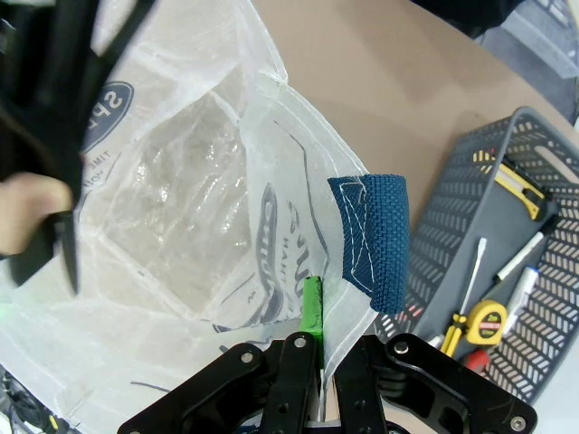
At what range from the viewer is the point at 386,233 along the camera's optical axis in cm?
10.0

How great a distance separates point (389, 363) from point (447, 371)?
0.018 m

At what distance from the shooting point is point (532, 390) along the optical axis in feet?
0.830

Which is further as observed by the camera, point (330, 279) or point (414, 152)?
point (414, 152)

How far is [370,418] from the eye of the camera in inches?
2.72

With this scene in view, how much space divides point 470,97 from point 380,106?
0.393 ft

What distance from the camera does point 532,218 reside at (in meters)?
0.324

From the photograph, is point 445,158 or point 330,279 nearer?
point 330,279

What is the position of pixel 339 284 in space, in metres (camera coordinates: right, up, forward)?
(0.019, -0.021, 0.115)

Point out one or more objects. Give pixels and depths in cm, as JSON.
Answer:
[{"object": "yellow tape measure", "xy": [489, 320], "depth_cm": 32.2}, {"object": "yellow knife", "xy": [520, 186], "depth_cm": 31.6}]

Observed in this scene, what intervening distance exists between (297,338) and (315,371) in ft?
0.048

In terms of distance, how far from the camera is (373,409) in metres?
0.072

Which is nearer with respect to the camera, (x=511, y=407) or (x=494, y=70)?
(x=511, y=407)

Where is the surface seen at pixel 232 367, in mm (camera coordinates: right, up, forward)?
(-16, -43, 93)

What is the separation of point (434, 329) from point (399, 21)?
0.373 meters

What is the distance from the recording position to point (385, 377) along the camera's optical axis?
93 millimetres

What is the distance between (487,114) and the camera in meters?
0.336

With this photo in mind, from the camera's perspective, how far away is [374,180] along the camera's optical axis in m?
0.104
